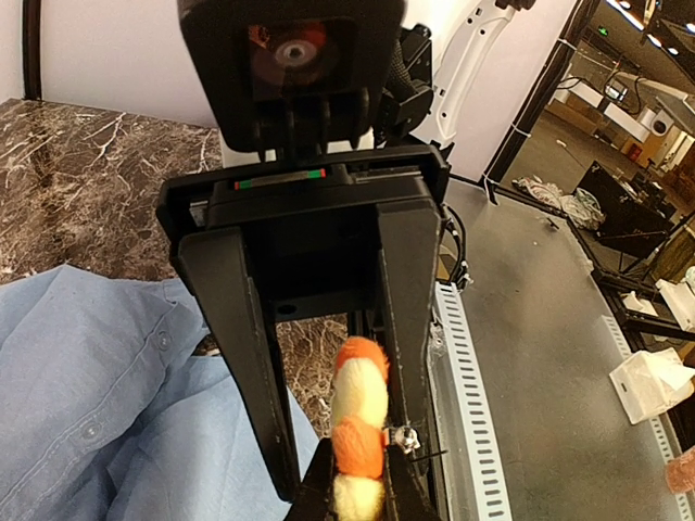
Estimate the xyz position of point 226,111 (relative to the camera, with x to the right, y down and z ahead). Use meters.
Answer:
(-0.028, -0.036, 0.083)

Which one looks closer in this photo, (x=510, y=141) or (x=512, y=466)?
(x=512, y=466)

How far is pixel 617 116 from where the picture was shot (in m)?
0.533

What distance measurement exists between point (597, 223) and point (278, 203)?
3791 mm

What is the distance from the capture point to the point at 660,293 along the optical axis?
2.241ft

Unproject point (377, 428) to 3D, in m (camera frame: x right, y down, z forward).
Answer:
(0.008, 0.037, 0.075)

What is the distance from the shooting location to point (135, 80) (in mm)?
593

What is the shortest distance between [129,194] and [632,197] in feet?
12.510

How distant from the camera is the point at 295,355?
0.343 metres

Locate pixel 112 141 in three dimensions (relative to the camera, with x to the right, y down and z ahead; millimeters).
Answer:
(-360, -184, 491)

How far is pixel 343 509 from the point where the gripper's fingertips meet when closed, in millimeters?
28

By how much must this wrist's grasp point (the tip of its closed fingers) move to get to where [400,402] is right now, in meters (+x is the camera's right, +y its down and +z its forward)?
(0.013, -0.016, 0.001)

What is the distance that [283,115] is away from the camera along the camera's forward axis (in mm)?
93

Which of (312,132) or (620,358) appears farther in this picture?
(620,358)

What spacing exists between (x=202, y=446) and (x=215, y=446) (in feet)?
0.036

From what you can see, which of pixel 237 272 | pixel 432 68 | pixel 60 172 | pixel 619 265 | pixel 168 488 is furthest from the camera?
pixel 619 265

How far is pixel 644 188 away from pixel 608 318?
149.37 inches

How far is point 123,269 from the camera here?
34.3cm

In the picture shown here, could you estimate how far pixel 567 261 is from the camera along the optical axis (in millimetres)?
655

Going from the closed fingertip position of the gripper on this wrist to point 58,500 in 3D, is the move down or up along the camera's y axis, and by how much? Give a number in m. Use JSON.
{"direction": "down", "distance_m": 0.081}

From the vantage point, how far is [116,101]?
0.618 m

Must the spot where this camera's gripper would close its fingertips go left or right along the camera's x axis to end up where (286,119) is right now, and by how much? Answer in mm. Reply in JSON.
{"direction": "left", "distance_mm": 17}

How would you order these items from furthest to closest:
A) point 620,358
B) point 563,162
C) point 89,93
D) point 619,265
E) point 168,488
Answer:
1. point 563,162
2. point 619,265
3. point 89,93
4. point 620,358
5. point 168,488

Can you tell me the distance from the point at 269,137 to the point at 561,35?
0.713 meters

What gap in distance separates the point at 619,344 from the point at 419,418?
64.0 cm

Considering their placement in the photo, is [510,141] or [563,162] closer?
[510,141]

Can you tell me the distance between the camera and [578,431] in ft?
1.181
